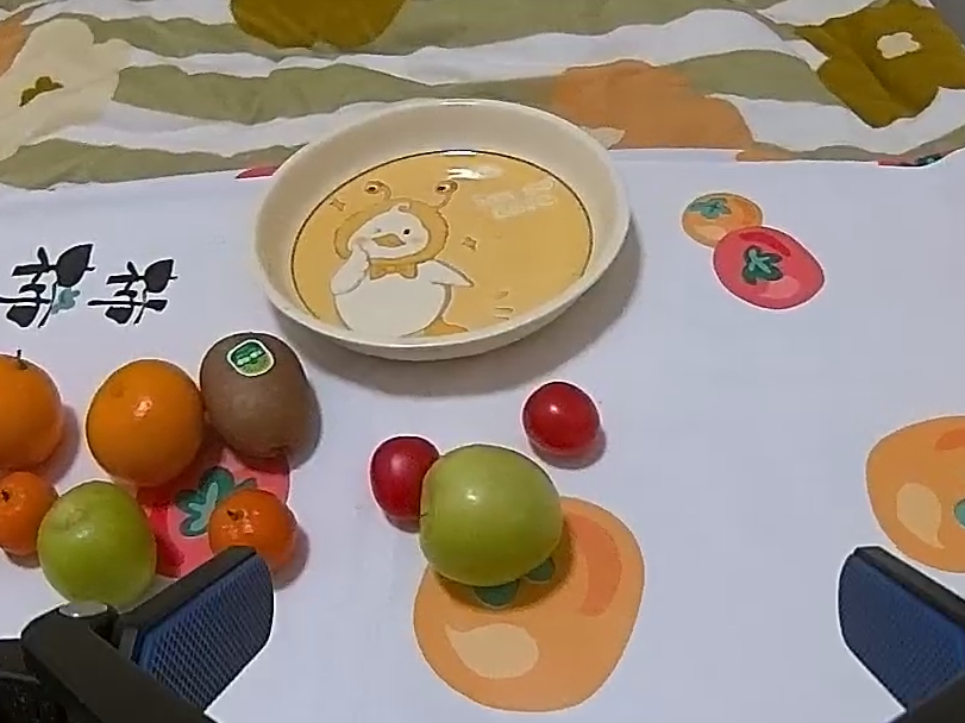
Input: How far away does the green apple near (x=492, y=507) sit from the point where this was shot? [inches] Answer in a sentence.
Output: That's 12.8 inches.
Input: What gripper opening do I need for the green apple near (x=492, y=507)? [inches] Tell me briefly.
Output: Close to 2.1 inches.
